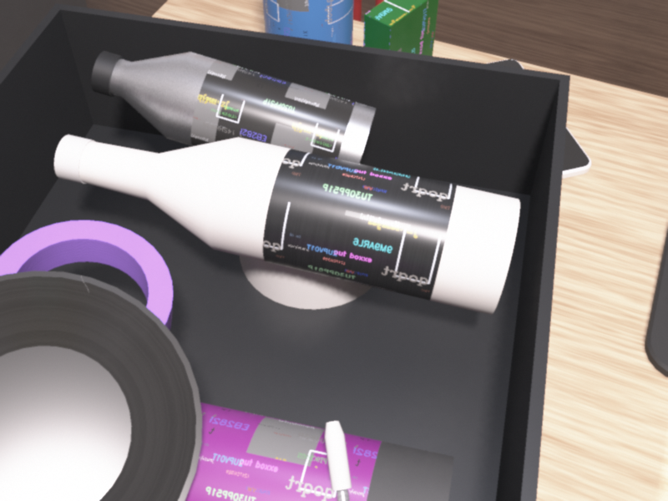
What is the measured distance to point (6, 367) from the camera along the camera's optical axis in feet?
1.39

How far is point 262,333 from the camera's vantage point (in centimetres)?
58.5

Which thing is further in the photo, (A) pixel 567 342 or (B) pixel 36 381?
(A) pixel 567 342

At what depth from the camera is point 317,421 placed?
0.54 metres

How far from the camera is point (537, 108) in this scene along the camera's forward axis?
609mm

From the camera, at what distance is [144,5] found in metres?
2.22

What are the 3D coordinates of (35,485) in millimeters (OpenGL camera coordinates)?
(-149, -117, -411)

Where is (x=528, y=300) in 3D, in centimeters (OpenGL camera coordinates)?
(12.3, -3.1, -52.1)

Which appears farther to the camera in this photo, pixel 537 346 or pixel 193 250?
pixel 193 250

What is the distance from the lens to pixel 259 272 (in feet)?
1.94

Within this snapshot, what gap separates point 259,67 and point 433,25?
19.1 cm

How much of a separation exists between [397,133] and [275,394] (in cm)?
23.6

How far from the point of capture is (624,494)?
51.0cm

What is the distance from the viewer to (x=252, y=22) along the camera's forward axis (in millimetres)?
840

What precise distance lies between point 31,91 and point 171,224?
0.14 m

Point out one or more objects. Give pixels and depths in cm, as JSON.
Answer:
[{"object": "bottle", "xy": [319, 214], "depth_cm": 50.2}]

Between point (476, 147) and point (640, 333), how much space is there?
0.19 metres

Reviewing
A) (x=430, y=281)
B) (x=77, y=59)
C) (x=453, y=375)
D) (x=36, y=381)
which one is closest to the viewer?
(x=36, y=381)
